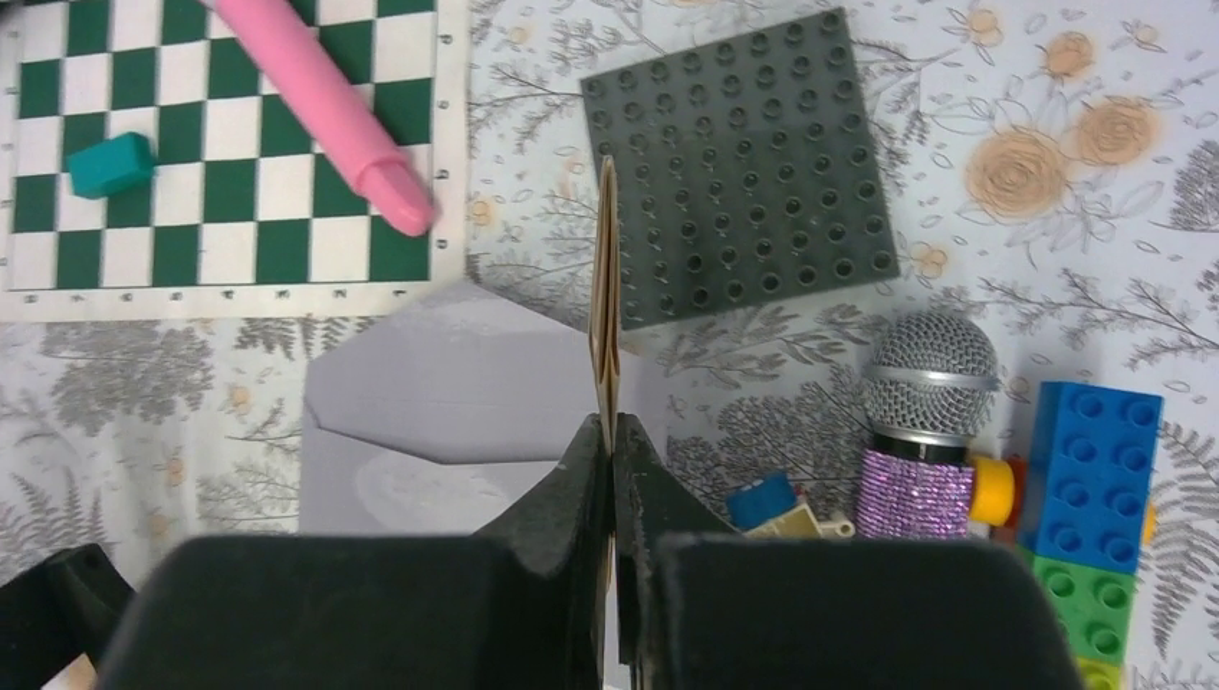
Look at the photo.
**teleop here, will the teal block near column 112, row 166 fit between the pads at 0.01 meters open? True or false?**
false

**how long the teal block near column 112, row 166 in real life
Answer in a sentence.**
The length of the teal block near column 112, row 166 is about 0.051 meters.

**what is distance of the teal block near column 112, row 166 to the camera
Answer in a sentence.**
The estimated depth of the teal block near column 112, row 166 from the camera is 0.363 meters.

